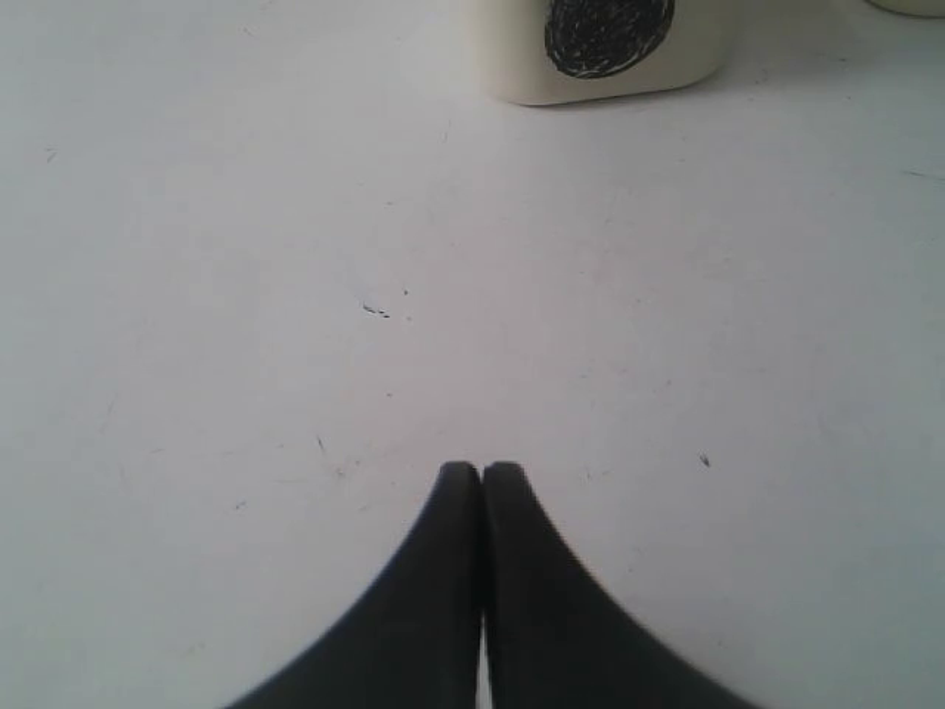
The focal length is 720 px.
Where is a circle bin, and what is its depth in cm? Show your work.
Location: (508, 59)
Edge pixels: (485, 53), (725, 53)
Apparent size = 725 - 485 = 240 px
Physical size: about 13.6 cm
Depth = focal length * physical size / apparent size = 720 * 13.6 / 240 = 40.8 cm
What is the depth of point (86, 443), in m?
0.281
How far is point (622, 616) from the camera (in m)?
0.075
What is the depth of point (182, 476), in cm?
26.6
